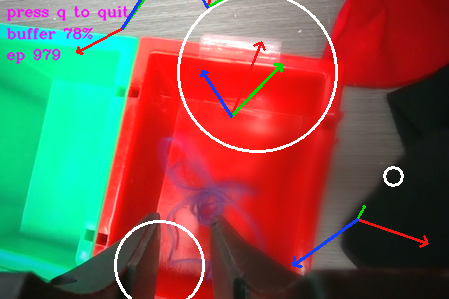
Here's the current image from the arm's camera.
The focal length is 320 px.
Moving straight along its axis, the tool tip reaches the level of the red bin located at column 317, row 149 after 4.1cm.
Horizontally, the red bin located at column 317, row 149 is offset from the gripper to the right.
